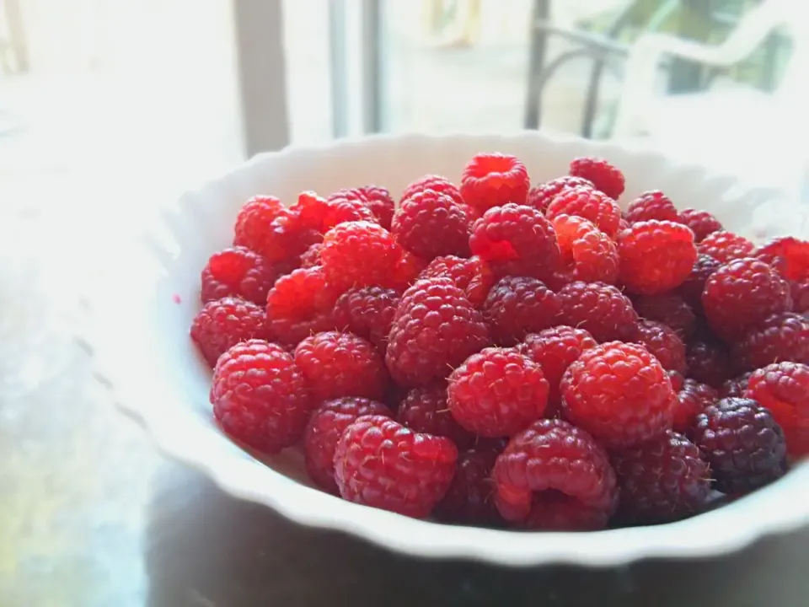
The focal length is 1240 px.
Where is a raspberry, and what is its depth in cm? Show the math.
Pixel: (554, 478)
Endpoints: (495, 462), (617, 495)
Apparent size = sqrt((617 - 495)**2 + (495 - 462)**2) = 126 px
Actual size ~ 2.0 cm
Distance from the camera = focal length * actual size / apparent size = 1240 * 2.0 / 126 = 19.7 cm
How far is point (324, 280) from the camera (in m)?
0.242
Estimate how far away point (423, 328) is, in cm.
21.4
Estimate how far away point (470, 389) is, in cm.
20.3
